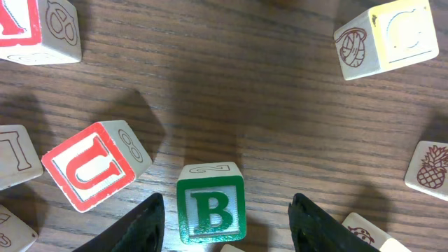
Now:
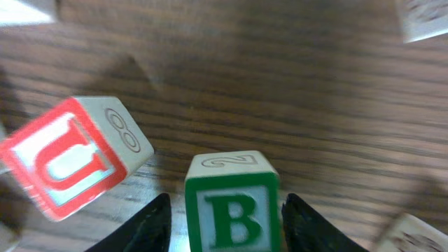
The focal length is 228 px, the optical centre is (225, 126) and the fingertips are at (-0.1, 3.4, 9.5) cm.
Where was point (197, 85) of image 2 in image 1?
[186, 111]
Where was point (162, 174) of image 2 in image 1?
[158, 181]
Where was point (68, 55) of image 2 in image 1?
[88, 88]
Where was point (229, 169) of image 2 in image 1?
[209, 174]
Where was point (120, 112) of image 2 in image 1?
[127, 132]
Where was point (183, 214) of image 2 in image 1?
[174, 212]
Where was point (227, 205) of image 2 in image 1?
[208, 199]
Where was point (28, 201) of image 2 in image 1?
[49, 203]
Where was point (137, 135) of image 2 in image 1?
[140, 149]
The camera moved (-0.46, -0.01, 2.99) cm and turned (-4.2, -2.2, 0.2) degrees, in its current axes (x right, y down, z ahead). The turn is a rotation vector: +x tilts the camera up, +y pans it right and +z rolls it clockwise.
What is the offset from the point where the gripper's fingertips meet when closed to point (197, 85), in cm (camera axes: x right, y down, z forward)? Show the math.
Same point in image 1: (186, 111)
Lens distortion: small
With the camera's turn undone = (186, 111) rotated by (4.2, 2.2, -0.2) degrees = (195, 94)
Parallax in y = 94 − 85 = 9 px, too small to triangulate
Depth by eye ≈ 9.8 cm
Right of the camera = (x − centre x) × depth / focal length = (197 − 225) × 9.8 / 228 = -1.2 cm
Down from the camera = (y − centre y) × depth / focal length = (85 − 126) × 9.8 / 228 = -1.8 cm
From the fingertips = (right, down, depth) − fingertips = (-1.2, -1.8, 9.8) − (-0.1, 3.4, 9.5) = (-1.1, -5.2, 0.3) cm
Between the fingers? no
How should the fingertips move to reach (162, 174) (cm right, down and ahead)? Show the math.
Same point in image 1: (158, 181)
Lens distortion: small
With the camera's turn undone = (158, 181) rotated by (4.2, 2.2, -0.2) degrees = (168, 163)
Parallax in y = 163 − 174 = -11 px
Pixels from centre = 163 − 126 = 37 px
Depth = (focal length × move down − pixels from centre × move ahead) / parallax = (228 × (-0.01) − 37 × 2.99) / (-11) = (-2.28 − 110.63) / (-11) = -112.91 / (-11) = 10.3 cm
Right of the camera = (x − centre x) × depth / focal length = (162 − 225) × 10.3 / 228 = -2.8 cm
Down from the camera = (y − centre y) × depth / focal length = (174 − 126) × 10.3 / 228 = 2.2 cm
From the fingertips = (right, down, depth) − fingertips = (-2.8, 2.2, 10.3) − (-0.1, 3.4, 9.5) = (-2.7, -1.2, 0.8) cm
Between the fingers? maybe
